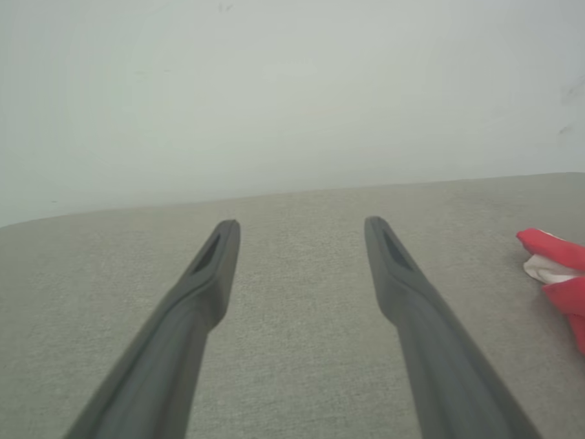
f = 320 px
Looking at this photo, what's the depth of pixel (430, 321), in inches? ~2.6 in
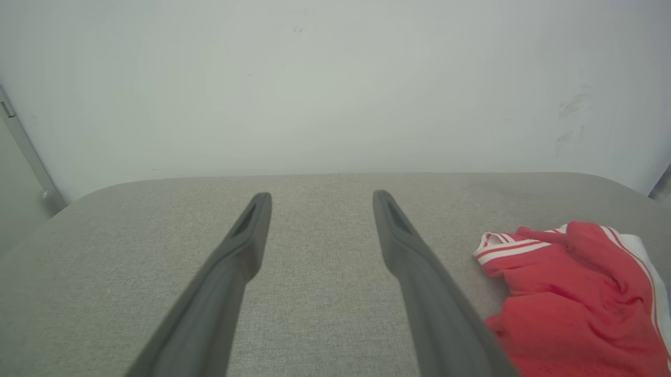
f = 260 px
Looking at this photo, what's the depth of the garment located at (571, 292), in inches? ~7.5 in
